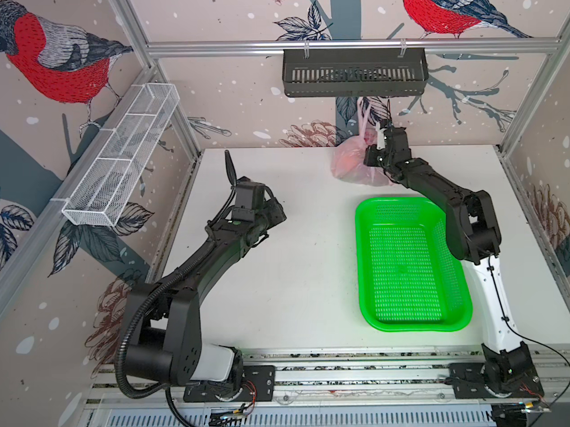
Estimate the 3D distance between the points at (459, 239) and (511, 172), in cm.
73.9
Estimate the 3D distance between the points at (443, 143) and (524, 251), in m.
0.50
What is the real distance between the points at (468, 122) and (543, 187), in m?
0.34
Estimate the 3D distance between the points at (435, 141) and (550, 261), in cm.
55.9
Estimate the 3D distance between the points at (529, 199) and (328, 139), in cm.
75.8
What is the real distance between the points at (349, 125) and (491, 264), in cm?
72.6
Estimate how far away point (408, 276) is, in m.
0.91
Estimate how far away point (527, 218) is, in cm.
106.2
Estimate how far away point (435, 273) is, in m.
0.92
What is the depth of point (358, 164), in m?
1.09
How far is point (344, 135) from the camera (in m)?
1.26
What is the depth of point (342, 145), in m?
1.16
